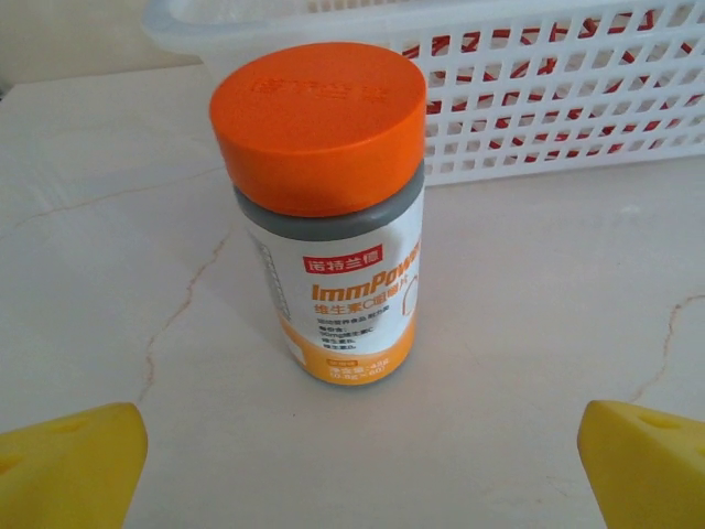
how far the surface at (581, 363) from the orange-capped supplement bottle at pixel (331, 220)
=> 4.9 inches
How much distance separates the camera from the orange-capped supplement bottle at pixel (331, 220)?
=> 3.9 inches
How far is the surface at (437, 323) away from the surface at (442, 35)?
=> 4.2 inches
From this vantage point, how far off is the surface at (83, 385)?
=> 6.9 inches
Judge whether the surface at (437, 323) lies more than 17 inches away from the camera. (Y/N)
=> N
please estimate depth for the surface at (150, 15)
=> 5.9 inches
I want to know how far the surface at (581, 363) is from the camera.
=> 6.5 inches
